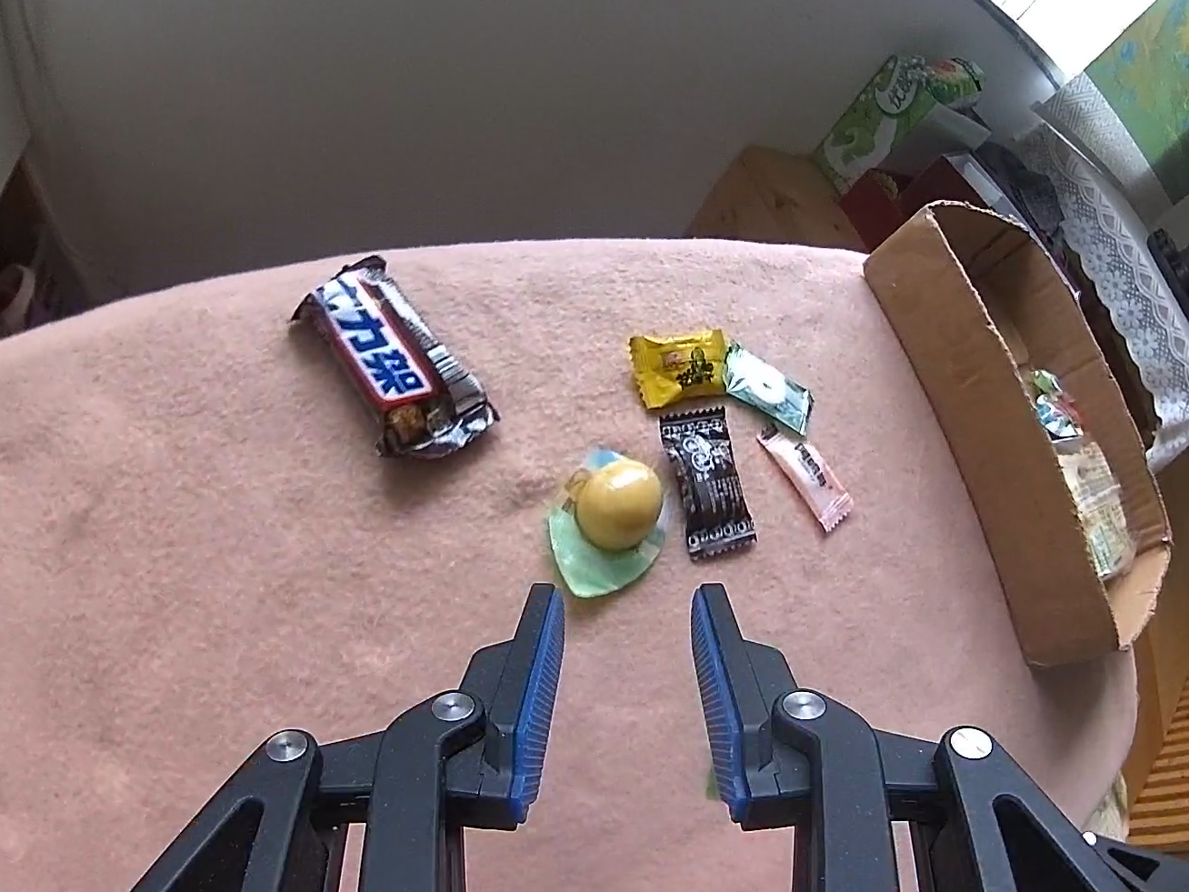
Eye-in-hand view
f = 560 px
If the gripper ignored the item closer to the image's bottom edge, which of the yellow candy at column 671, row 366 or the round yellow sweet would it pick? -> the yellow candy
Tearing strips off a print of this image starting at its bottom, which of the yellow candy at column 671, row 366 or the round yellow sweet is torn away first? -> the round yellow sweet
